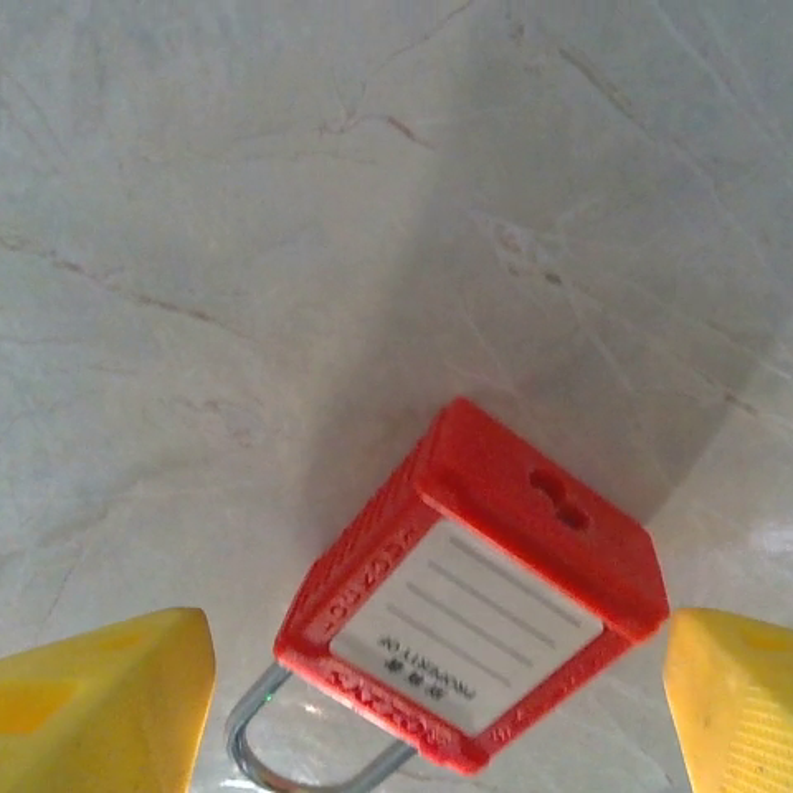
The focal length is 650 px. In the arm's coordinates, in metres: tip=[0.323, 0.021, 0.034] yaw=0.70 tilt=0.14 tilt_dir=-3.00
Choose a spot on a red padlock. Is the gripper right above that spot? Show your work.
Red padlock: at (476, 620)
Where the gripper would land: (438, 644)
Gap right in the image ≈ 0.005 m
Gap up in the image ≈ 0.006 m
Image right, in the arm's axes = (cos(yaw), sin(yaw)) = (cos(0.70), sin(0.70)) = (0.765, 0.644)
Image up, in the arm's axes = (-sin(yaw), cos(yaw)) = (-0.644, 0.765)
Move = gap right × image right + gap up × image up = 0.005 × (0.765, 0.644) + 0.006 × (-0.644, 0.765) = (0.000, 0.008) m
Target = tip + move = (0.323, 0.021) + (0.000, 0.008) = (0.323, 0.029) m
Distance to move = √(0.000² + 0.008²) = 0.008 m
Lined up (within 0.02 m)? 0.008 < 0.02, so yes
